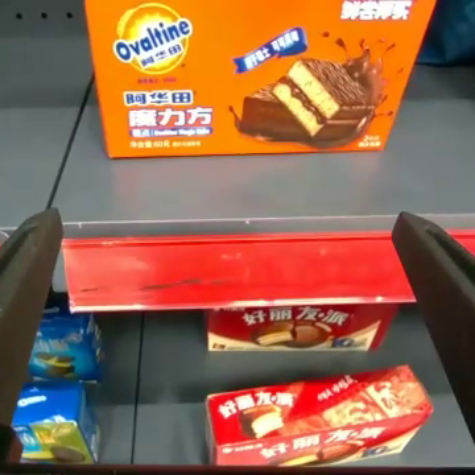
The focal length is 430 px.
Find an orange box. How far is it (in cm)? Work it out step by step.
Location: (250, 77)
Opposite edges: (96, 79), (407, 79)
Span in pixels = 407 - 96 = 311 px
Physical span ≈ 16.5 cm
Depth = focal length × physical span / span in pixels = 430 × 16.5 / 311 = 22.8 cm
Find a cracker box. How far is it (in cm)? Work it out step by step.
Location: (341, 420)
Opposite edges: (209, 439), (431, 405)
Span in pixels = √((431 - 209)² + (439 - 405)²) = 225 px
Physical span ≈ 23.6 cm
Depth = focal length × physical span / span in pixels = 430 × 23.6 / 225 = 45.1 cm
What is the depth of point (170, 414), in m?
0.554
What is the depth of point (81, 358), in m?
0.538
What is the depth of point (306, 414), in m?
0.445
